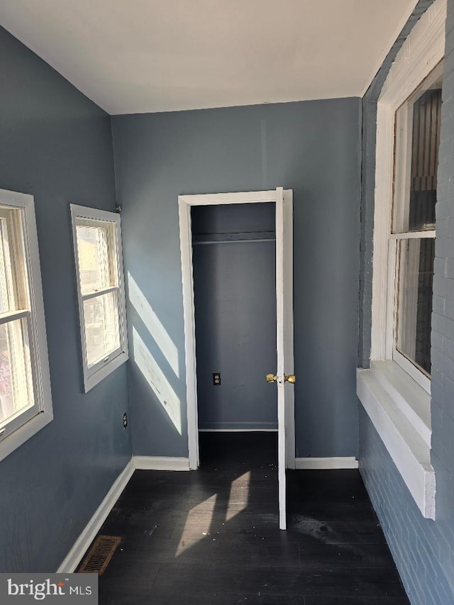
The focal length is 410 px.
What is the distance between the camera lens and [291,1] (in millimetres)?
1680

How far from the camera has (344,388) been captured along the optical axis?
3.10 metres

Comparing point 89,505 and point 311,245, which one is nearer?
point 89,505

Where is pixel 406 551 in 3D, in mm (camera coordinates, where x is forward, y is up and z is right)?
(2008, -1234, 891)

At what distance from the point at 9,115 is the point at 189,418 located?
2359 mm

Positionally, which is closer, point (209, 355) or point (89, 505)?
point (89, 505)

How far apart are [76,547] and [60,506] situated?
338 millimetres

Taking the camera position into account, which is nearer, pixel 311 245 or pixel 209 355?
pixel 311 245

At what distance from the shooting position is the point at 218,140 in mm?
2945

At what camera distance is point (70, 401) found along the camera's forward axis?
2.30m

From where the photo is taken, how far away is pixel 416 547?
6.08 feet

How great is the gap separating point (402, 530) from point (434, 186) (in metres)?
1.75

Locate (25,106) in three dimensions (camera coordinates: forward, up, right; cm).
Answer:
(193, 93, -96)

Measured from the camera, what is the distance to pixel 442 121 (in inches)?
59.2

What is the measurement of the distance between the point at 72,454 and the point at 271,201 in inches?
83.1

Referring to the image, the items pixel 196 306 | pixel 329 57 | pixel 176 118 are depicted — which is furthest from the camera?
pixel 196 306

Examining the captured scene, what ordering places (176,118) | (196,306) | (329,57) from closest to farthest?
(329,57), (176,118), (196,306)

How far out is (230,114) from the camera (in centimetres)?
291

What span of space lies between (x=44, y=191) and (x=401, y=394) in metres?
2.14

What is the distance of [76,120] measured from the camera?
245cm

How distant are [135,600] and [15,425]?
3.62ft

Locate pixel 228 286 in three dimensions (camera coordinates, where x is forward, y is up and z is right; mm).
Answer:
(3715, 150, 10)

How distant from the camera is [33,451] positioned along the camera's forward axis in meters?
1.93
